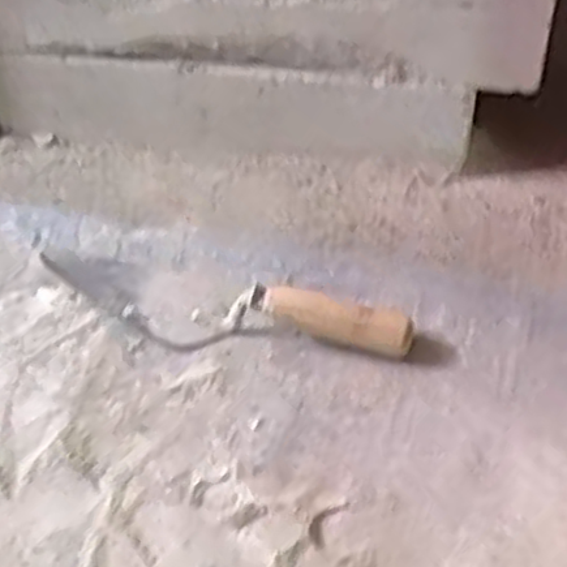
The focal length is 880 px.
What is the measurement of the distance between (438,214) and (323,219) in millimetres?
115

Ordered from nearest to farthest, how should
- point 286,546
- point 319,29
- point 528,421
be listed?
point 286,546 → point 528,421 → point 319,29

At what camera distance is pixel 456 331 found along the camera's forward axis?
0.718 metres

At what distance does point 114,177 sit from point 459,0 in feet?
1.285

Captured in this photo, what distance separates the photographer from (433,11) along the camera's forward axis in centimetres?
85.2

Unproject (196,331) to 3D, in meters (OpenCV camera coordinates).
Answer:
(-0.072, 0.040, 0.727)

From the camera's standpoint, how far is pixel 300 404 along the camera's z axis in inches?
26.30

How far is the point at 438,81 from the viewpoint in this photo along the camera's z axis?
89.1cm

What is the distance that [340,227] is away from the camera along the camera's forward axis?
875mm

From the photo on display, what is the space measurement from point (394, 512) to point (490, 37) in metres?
0.482

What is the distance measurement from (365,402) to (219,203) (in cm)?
32.4

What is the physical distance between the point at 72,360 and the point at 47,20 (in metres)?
0.422

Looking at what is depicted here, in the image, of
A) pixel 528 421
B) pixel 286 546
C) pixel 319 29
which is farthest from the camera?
pixel 319 29

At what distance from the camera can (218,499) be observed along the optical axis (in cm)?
59.1

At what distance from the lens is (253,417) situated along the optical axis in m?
0.651

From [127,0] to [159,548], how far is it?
1.928ft

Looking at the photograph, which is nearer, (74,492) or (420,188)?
(74,492)

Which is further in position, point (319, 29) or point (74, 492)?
point (319, 29)

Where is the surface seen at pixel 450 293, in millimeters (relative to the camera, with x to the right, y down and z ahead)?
(142, 9, 766)

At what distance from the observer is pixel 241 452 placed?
624 mm

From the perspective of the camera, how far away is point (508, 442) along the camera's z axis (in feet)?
2.110

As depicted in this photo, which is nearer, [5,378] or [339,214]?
[5,378]

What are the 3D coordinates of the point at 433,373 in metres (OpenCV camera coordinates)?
(0.117, 0.070, 0.697)
